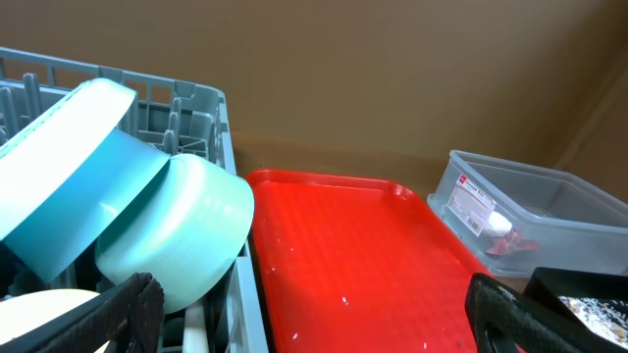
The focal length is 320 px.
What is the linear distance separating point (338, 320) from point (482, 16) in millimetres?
614

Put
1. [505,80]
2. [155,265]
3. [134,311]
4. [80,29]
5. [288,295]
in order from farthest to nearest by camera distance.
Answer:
[505,80], [80,29], [288,295], [155,265], [134,311]

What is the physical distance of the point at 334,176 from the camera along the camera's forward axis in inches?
20.19

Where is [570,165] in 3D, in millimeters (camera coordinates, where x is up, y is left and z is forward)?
(32, -697, 861)

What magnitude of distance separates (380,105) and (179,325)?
544mm

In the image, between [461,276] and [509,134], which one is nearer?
[461,276]

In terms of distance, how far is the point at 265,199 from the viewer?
428mm

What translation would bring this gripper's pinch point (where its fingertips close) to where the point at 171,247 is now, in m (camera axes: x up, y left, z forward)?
(-0.007, 0.082, 0.087)

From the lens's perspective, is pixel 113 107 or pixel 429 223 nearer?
pixel 113 107

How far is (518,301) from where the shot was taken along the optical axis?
73 millimetres

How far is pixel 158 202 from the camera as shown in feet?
0.643

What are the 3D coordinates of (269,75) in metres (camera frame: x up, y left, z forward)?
(0.179, 0.081, 0.559)

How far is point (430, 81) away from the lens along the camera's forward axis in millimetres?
648

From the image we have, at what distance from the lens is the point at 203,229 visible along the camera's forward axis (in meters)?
0.189

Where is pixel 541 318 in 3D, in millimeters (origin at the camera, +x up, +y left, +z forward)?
(-30, -47, 66)

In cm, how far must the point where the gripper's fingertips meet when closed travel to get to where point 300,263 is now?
25.5

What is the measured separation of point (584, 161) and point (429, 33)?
1.941ft

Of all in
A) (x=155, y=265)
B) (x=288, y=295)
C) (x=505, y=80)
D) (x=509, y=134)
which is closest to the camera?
(x=155, y=265)

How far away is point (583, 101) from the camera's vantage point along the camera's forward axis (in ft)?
2.578

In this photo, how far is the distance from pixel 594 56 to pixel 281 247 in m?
0.844

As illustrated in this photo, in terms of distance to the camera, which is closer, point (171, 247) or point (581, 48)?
point (171, 247)

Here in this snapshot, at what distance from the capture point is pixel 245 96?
56.8 cm

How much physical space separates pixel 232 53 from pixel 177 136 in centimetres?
18.3

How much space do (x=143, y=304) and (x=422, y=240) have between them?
0.418m

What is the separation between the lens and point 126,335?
0.082 meters

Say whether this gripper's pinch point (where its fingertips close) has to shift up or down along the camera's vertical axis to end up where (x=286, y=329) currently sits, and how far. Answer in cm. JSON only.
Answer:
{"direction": "down", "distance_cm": 9.7}

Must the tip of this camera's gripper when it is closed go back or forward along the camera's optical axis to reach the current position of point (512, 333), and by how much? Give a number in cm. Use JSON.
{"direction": "back", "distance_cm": 2.2}
